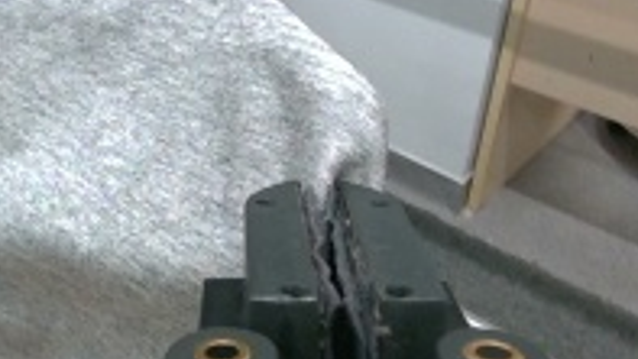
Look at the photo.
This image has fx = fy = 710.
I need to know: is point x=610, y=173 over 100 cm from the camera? Yes.
